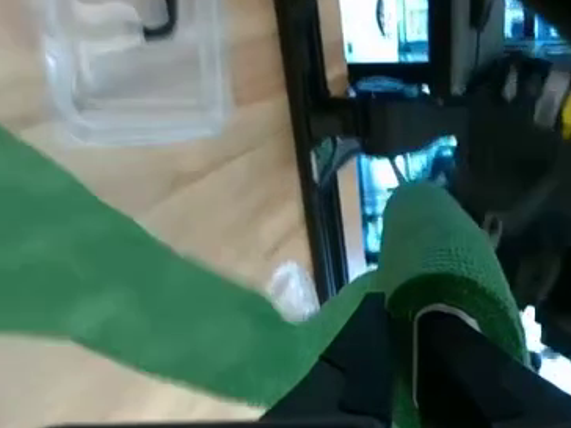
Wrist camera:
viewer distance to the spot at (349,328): 8.6 cm.
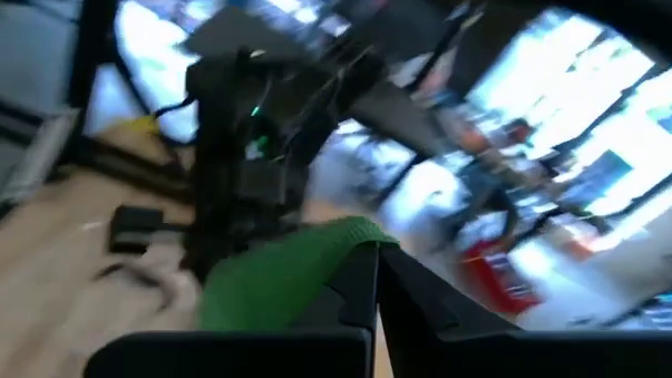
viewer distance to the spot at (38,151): 52.9 cm.
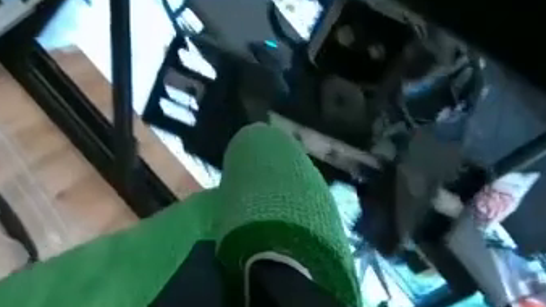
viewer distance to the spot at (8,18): 56.4 cm.
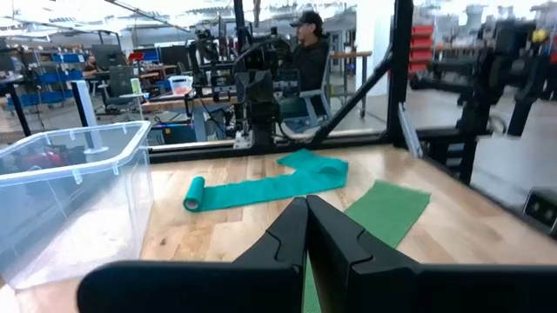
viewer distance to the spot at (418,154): 69.1 cm.
